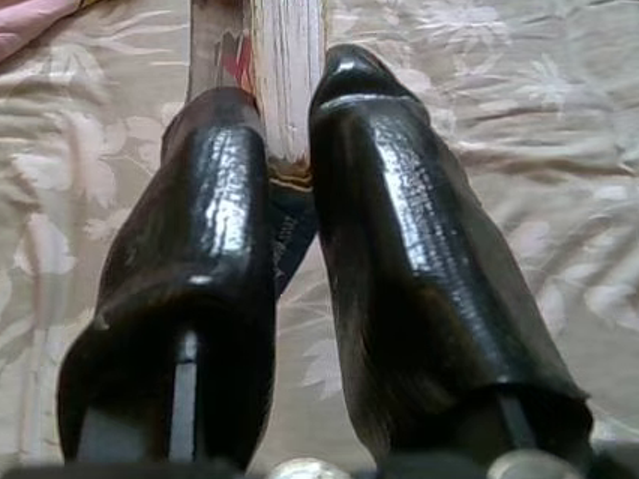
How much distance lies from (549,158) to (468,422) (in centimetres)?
44.8

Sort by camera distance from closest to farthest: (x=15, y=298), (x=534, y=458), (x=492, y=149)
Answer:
1. (x=534, y=458)
2. (x=15, y=298)
3. (x=492, y=149)

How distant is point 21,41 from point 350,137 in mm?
539

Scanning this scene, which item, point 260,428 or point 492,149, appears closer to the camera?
point 260,428

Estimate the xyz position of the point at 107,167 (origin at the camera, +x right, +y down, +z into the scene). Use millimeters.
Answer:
(-170, -57, 461)

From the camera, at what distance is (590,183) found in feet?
1.554

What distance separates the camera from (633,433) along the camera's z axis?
380 mm

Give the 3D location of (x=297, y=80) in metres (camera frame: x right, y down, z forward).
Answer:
(-0.003, -0.022, 0.080)

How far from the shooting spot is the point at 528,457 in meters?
0.067

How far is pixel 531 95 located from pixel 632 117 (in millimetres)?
83

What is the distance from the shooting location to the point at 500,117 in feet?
1.658

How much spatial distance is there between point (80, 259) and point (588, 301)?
14.02 inches

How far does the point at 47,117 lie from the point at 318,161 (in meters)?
0.474

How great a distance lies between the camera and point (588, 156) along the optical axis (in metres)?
0.487

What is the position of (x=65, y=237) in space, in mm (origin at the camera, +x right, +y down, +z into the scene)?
(-188, -1, 427)

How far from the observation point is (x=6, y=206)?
43.7 centimetres

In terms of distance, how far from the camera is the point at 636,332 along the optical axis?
0.413 m

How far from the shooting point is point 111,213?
17.32 inches

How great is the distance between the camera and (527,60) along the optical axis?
0.541 metres

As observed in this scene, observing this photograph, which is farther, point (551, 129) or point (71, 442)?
point (551, 129)

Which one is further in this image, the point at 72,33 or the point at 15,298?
the point at 72,33

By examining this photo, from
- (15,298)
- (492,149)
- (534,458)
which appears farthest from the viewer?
(492,149)
